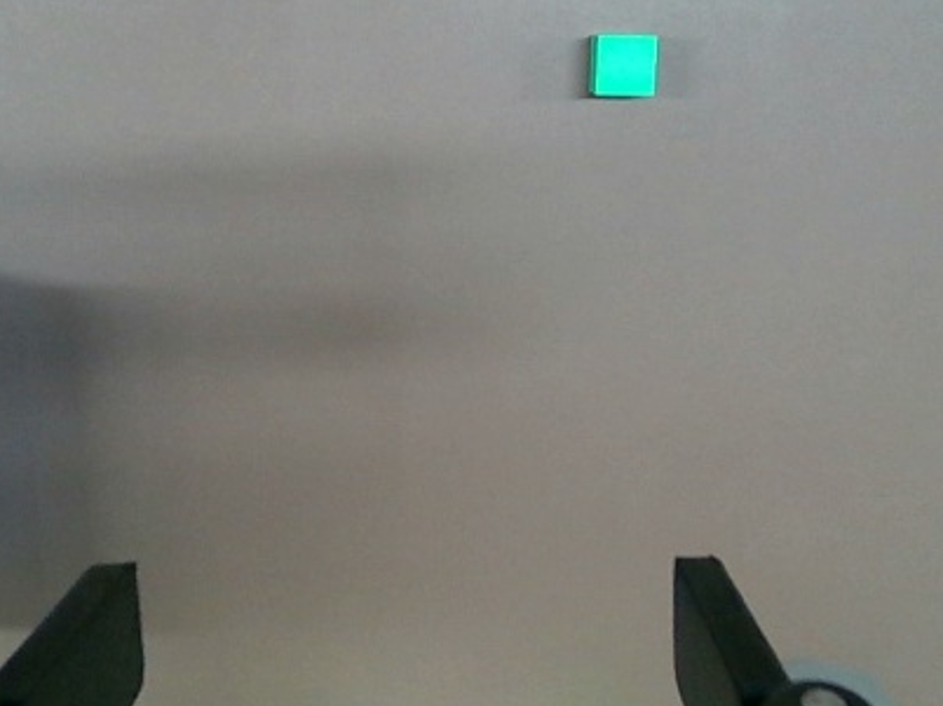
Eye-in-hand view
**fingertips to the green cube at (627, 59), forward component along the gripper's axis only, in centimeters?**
approx. 39.7cm

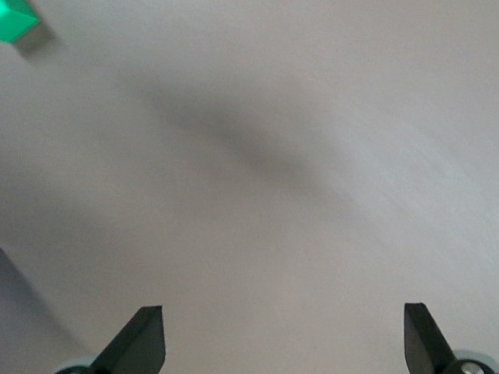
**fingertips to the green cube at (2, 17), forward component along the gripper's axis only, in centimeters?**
approx. 18.0cm

